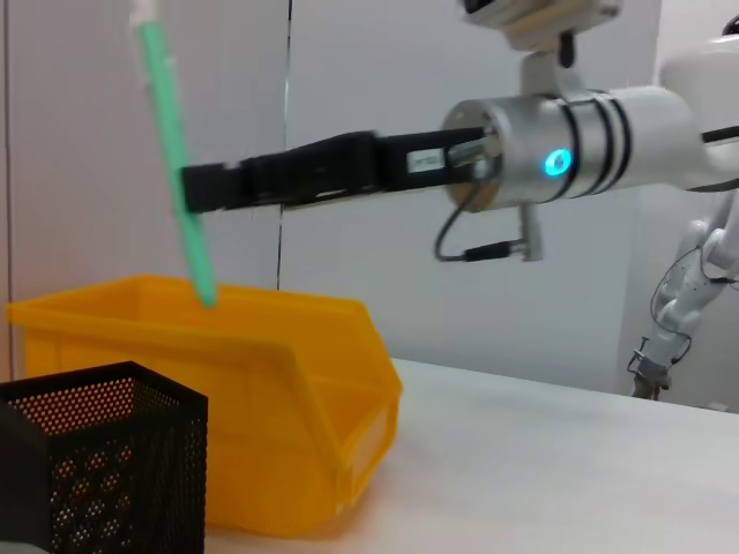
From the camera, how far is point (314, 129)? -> 81.8 centimetres
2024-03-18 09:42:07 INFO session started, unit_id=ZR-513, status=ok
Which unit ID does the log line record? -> The log line records unit ID ZR-513.
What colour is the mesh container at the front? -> The mesh container is black.
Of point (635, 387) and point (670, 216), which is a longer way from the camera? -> point (670, 216)
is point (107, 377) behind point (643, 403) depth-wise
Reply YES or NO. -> NO
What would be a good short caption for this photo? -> Robot arm at work over a table
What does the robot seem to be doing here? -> Moving a green stick-like object between containers
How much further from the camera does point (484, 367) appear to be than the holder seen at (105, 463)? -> 53.5 centimetres
